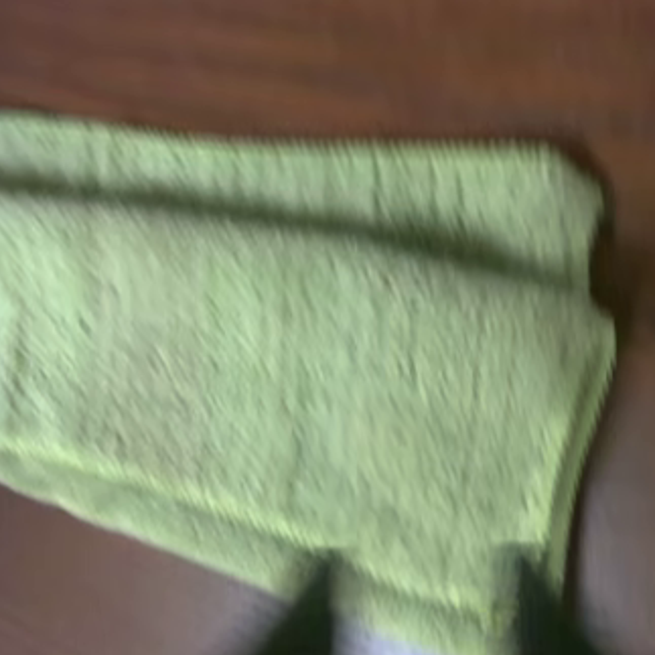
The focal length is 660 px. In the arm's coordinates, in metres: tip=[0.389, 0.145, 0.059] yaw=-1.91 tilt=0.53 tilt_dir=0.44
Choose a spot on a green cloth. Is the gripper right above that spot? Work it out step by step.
Green cloth: pixel (252, 343)
Spot straight below the gripper: (517, 491)
Gap right in the picture ≈ -0.075 m
Gap up in the picture ≈ 0.033 m
Picture right, in the arm's axes = (cos(yaw), sin(yaw)) = (cos(-1.91), sin(-1.91)) = (-0.333, -0.943)
Picture up, in the arm's axes = (-sin(yaw), cos(yaw)) = (0.943, -0.333)
Move = gap right × picture right + gap up × picture up = -0.075 × (-0.333, -0.943) + 0.033 × (0.943, -0.333) = (0.056, 0.060) m
Target = tip + move = (0.389, 0.145) + (0.056, 0.060) = (0.445, 0.205) m
Distance to move = √(0.056² + 0.060²) = 0.082 m
Lined up (within 0.02 m)? 0.082 ≥ 0.02, so no
